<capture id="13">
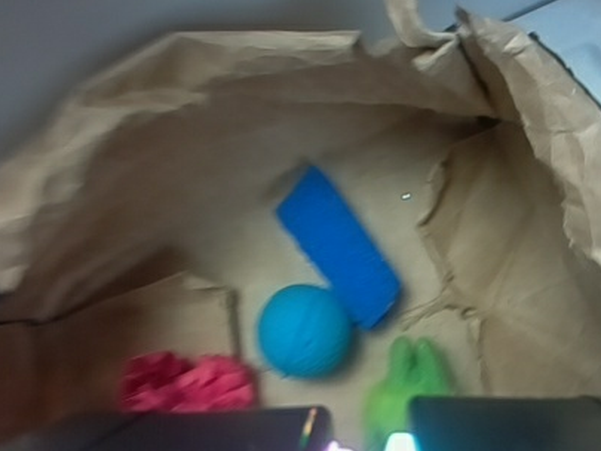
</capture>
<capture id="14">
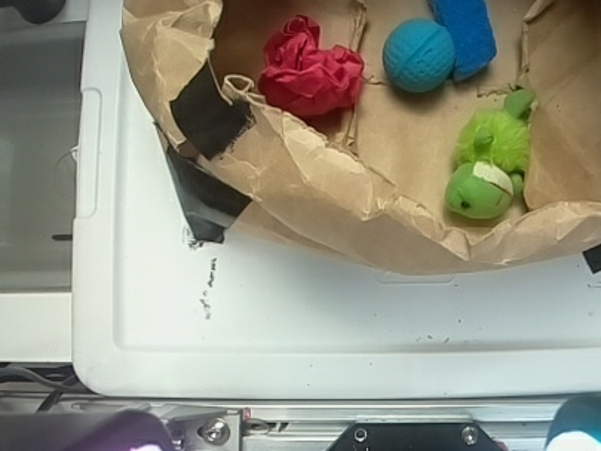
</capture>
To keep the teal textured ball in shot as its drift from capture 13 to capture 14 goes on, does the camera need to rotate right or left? right
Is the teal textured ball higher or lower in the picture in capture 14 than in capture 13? higher
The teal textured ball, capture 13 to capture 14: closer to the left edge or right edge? right edge
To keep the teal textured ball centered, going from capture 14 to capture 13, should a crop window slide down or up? down
